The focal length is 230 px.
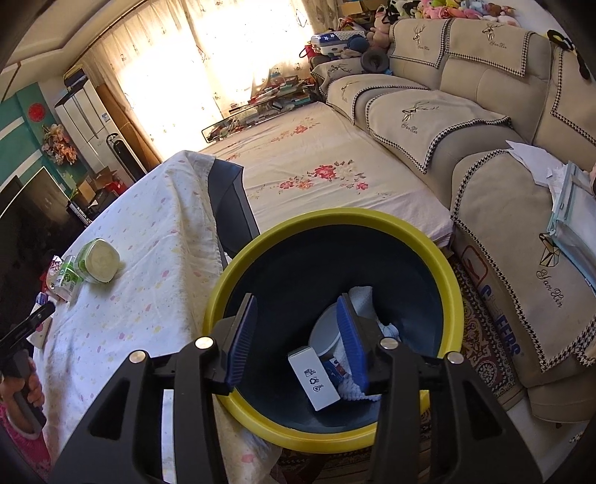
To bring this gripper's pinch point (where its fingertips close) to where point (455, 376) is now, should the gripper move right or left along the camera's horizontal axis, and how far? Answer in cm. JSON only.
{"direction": "right", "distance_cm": 5.2}

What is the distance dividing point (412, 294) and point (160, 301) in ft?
0.830

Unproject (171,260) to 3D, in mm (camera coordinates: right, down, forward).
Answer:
(-126, 17, 208)

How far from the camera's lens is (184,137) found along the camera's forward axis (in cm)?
233.6

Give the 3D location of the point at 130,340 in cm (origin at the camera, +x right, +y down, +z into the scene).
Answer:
(-15.6, 9.2, 16.0)

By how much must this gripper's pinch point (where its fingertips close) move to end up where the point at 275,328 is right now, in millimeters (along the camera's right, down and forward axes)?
(-28, 75, 156)

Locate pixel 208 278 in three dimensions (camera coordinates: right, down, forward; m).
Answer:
(-0.105, 0.042, 0.261)

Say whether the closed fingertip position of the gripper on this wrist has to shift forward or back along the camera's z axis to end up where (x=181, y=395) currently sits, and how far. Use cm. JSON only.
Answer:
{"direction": "back", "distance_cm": 8.0}

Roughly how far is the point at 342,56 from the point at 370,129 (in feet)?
3.449

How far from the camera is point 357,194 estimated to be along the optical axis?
953mm

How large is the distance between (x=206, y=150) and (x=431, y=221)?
2.165 meters

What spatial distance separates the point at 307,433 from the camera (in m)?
0.124

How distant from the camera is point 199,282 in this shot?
249mm

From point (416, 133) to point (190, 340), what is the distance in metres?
0.936

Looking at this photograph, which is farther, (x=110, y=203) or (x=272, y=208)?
(x=110, y=203)

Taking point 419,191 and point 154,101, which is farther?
point 154,101

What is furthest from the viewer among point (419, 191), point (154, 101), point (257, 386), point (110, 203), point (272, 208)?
point (154, 101)

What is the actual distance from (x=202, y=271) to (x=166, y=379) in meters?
0.212

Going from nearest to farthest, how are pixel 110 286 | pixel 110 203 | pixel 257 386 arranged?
1. pixel 257 386
2. pixel 110 286
3. pixel 110 203

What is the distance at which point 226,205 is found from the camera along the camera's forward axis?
0.497 meters

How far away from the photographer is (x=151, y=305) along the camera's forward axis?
179 millimetres

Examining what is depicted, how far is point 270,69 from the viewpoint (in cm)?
202.8

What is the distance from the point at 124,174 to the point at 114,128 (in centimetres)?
56.4

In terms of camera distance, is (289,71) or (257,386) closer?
(257,386)

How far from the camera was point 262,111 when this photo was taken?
2091 millimetres

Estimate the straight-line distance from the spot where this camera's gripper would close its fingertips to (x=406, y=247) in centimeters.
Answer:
13.3

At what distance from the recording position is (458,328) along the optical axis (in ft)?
0.419
